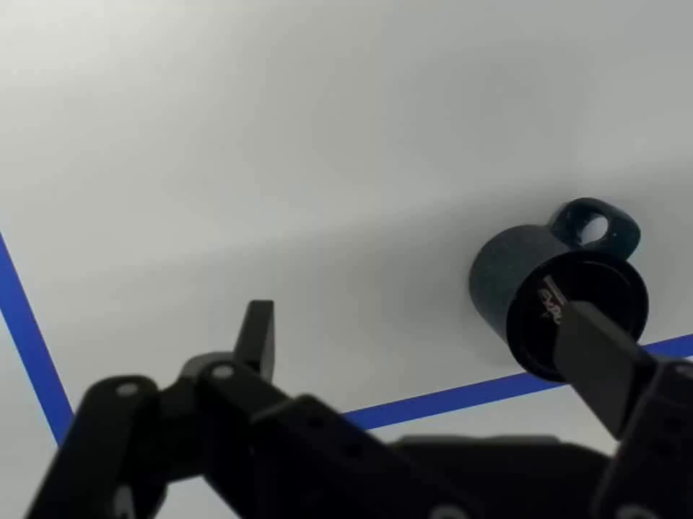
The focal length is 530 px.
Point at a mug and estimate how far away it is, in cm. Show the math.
Position in the image: (538, 271)
Opposite edges: (493, 328), (635, 248)
Size in the image = √((635 − 493)² + (328 − 248)²) = 163 px
Physical size ≈ 11.3 cm
Distance from the camera = focal length × physical size ÷ size in the image = 530 × 11.3 ÷ 163 = 36.7 cm
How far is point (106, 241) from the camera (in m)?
0.42
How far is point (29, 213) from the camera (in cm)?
40.4
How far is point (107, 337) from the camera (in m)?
0.44
